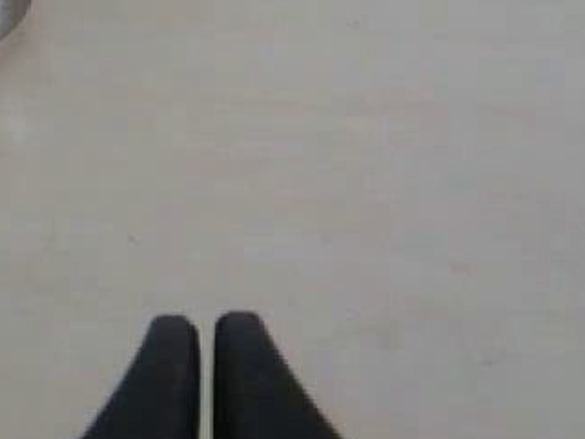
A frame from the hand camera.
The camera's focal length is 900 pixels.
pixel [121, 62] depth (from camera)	0.50 metres
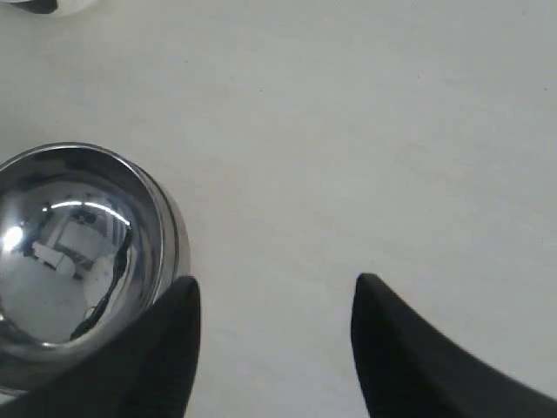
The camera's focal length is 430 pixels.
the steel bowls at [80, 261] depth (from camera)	0.27 metres
